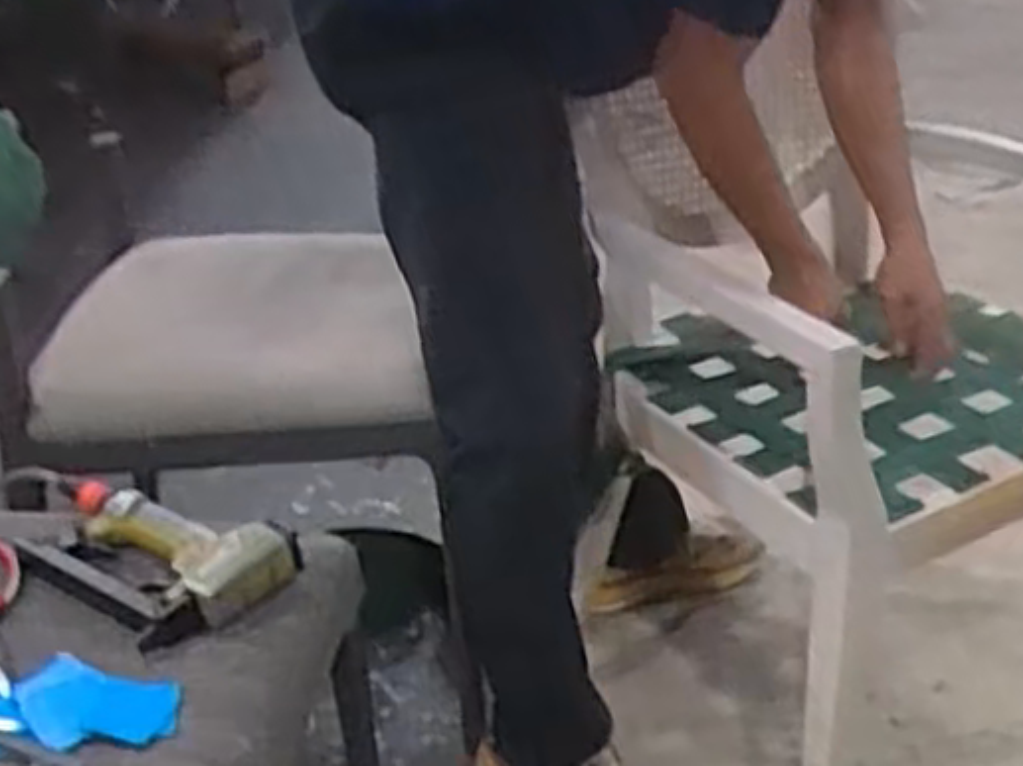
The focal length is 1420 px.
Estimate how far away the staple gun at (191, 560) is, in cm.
115.4
